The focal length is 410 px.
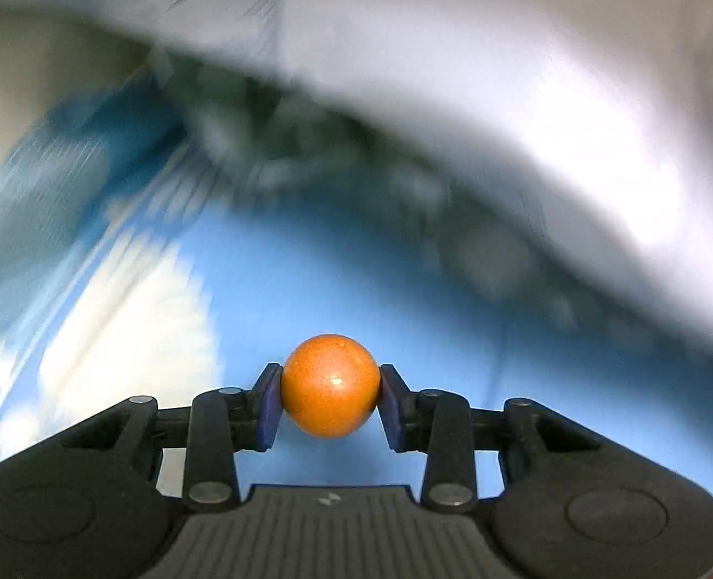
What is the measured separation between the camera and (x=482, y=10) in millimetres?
93

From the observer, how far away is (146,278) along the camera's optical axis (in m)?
0.19

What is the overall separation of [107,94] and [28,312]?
0.14m

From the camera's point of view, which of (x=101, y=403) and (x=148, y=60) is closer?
(x=101, y=403)

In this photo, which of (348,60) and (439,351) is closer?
(348,60)

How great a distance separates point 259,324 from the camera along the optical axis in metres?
0.18

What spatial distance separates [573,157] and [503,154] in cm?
2.2

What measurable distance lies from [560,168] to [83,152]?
0.750 ft

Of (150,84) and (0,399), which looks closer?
(0,399)

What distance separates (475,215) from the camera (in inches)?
7.13

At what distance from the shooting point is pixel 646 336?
0.17 meters

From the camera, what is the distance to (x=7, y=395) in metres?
0.16

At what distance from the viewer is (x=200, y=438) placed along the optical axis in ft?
0.25

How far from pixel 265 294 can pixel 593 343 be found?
0.540 feet

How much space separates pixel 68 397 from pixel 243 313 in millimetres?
101

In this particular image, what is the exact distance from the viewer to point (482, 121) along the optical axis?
0.11 metres

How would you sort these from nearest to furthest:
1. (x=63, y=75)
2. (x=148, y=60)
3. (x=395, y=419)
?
(x=395, y=419)
(x=63, y=75)
(x=148, y=60)

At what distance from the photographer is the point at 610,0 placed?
75 millimetres

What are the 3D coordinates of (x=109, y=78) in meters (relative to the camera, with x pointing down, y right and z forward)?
(-0.121, -0.141, 0.180)

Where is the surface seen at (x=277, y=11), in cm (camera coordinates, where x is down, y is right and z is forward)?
(-10.0, -2.7, 12.0)

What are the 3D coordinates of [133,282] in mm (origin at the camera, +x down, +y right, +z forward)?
(-3, -118, 192)

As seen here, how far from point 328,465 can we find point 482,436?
77 mm

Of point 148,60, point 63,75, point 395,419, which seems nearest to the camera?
point 395,419
